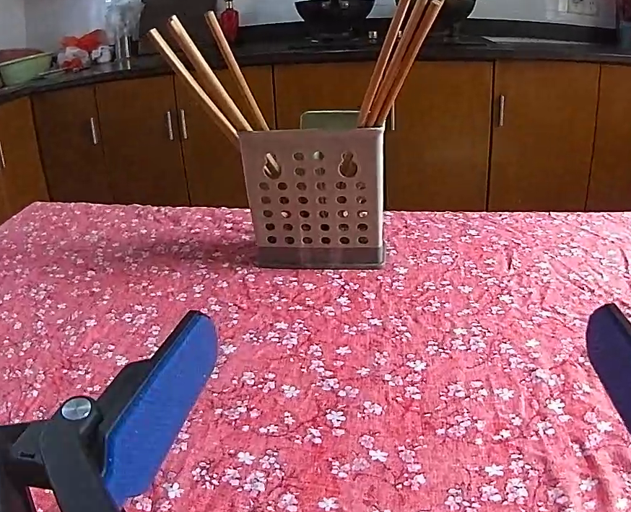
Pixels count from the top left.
depth of the surface at <111, 176>
In m, please. A rough figure will do.
1.7 metres
What distance is the surface at <56, 197> from the camera at, in m? A rough figure will do.
1.8 metres
Verify: the surface at <354, 180> has smaller depth from the camera than the surface at <617, 9>.
yes
